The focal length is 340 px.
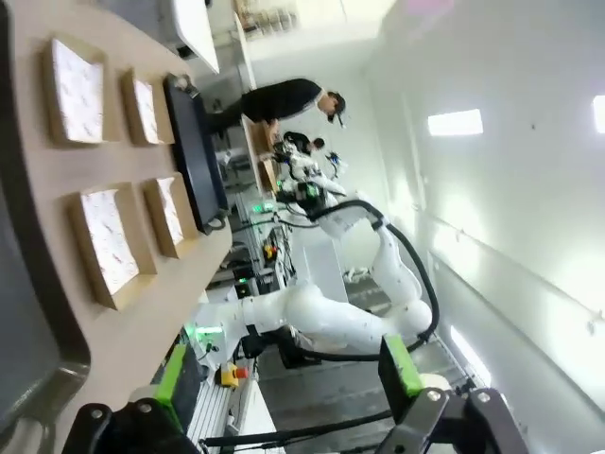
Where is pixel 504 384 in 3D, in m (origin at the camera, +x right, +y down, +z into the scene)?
(1.879, 1.359, 2.495)

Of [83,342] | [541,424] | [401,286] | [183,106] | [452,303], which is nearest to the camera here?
[83,342]

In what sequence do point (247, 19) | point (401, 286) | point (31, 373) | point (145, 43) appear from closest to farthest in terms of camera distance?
1. point (31, 373)
2. point (145, 43)
3. point (401, 286)
4. point (247, 19)

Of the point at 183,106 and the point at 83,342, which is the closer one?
the point at 83,342

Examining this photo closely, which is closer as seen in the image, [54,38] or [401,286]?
[54,38]

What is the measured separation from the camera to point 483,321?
2.810 metres

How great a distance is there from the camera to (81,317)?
0.325m

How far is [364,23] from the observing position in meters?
3.885

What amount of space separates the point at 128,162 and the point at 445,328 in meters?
3.861

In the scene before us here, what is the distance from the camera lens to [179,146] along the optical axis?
714mm

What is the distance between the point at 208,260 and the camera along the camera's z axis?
847mm

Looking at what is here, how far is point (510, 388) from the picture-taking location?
2.397 m

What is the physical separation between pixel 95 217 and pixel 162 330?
219 millimetres

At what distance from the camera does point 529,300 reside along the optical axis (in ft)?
6.973

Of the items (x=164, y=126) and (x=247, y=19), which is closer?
(x=164, y=126)

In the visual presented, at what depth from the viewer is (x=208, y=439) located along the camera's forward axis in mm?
665

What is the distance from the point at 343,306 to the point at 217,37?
3.771 m

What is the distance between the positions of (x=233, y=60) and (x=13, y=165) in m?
3.924

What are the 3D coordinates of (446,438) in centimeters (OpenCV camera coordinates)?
(4.6, 6.3, 8.6)

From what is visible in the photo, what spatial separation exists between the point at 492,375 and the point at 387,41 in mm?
3828

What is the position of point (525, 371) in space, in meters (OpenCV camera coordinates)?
(1.865, 1.118, 2.203)

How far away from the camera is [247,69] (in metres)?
3.561

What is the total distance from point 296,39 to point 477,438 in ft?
15.345
